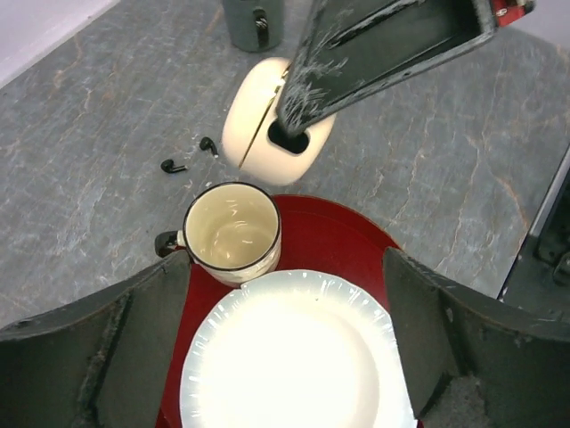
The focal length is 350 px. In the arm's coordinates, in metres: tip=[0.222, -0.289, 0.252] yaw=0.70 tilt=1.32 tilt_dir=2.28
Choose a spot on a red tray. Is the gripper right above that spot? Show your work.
Red tray: at (327, 238)
Going straight down, the gripper lands at: (296, 329)
Offset right in the image ≈ 0.037 m
Offset up in the image ≈ 0.101 m
Image right, in the arm's axes = (cos(yaw), sin(yaw)) = (cos(0.70), sin(0.70)) = (0.765, 0.644)
Image up, in the arm's axes = (-sin(yaw), cos(yaw)) = (-0.644, 0.765)
Move = offset right * image right + offset up * image up = 0.037 * (0.765, 0.644) + 0.101 * (-0.644, 0.765) = (-0.037, 0.101) m
New position = tip + move = (0.222, -0.289) + (-0.037, 0.101) = (0.185, -0.188) m
Length of the move = sqrt((-0.037)^2 + 0.101^2) = 0.108 m
Lined up (within 0.02 m)? 0.108 >= 0.02, so no
